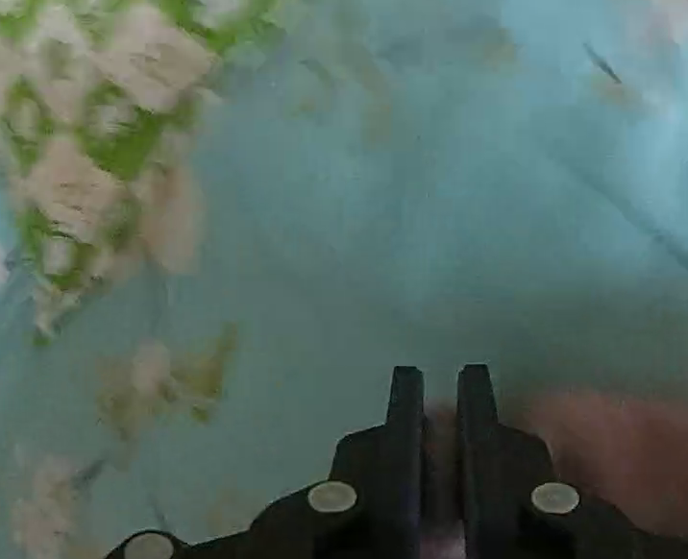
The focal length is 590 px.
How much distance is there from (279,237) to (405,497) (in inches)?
3.95

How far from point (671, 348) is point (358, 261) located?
0.253ft

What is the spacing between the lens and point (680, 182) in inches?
3.87

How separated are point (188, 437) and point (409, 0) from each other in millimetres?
142

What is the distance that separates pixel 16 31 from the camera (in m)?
0.25

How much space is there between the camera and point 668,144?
0.333ft

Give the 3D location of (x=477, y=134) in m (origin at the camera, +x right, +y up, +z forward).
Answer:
(0.030, 0.033, 0.131)

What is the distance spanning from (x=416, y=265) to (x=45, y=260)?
202 millimetres

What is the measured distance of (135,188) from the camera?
23.3 cm

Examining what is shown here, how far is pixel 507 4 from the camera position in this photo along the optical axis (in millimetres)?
134

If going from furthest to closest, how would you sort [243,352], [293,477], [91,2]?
[91,2] > [243,352] > [293,477]

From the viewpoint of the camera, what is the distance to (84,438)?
0.21 m

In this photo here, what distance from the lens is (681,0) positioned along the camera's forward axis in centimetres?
10.7

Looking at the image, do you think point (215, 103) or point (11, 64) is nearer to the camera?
point (215, 103)

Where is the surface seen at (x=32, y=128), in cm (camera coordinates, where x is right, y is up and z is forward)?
(-15.4, 6.9, 25.5)

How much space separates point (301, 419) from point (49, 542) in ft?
0.50

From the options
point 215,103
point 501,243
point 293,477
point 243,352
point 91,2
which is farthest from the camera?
point 91,2

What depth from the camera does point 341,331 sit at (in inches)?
5.71

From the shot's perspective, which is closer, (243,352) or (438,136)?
(438,136)

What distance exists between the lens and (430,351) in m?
0.13

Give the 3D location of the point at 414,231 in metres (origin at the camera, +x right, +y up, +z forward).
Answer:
(0.016, 0.011, 0.136)

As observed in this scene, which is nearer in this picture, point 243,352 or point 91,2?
point 243,352

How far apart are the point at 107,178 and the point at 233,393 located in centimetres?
12.9
